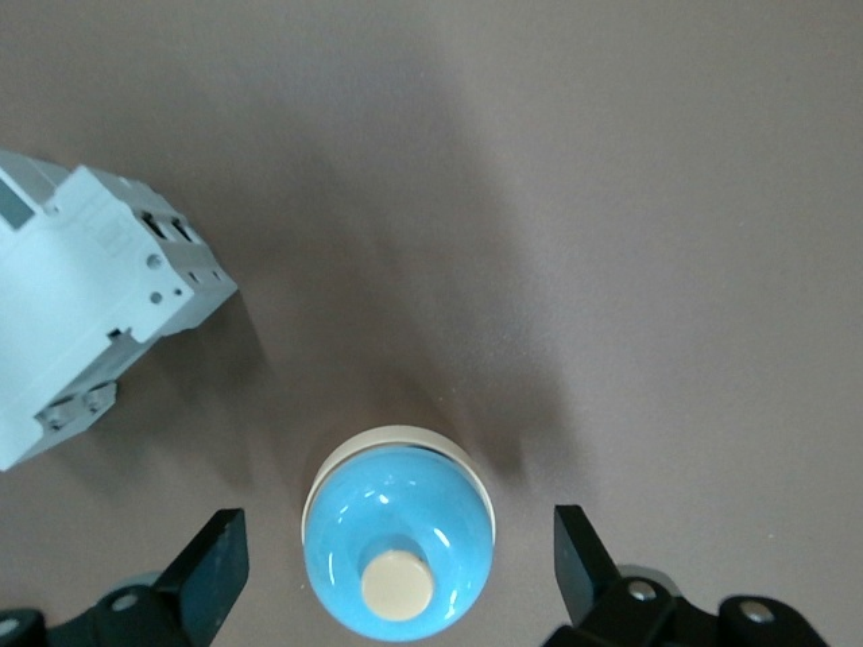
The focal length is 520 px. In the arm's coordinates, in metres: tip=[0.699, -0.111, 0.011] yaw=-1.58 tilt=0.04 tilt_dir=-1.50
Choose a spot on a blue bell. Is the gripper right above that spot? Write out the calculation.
Blue bell: pixel (397, 537)
Spot straight below the gripper: (400, 515)
Offset right in the picture ≈ -0.001 m
Offset up in the picture ≈ 0.003 m
Picture right, in the arm's axes = (cos(yaw), sin(yaw)) = (cos(-1.58), sin(-1.58)) = (-0.009, -1.000)
Picture up, in the arm's axes = (-sin(yaw), cos(yaw)) = (1.000, -0.009)
Move = offset right · picture right + offset up · picture up = -0.001 · (-0.009, -1.000) + 0.003 · (1.000, -0.009) = (0.003, 0.001) m
New position = tip + move = (0.699, -0.111) + (0.003, 0.001) = (0.702, -0.110) m
Length of the move = √(0.003² + 0.001²) = 0.003 m
Lined up (within 0.02 m)? 0.003 < 0.02, so yes
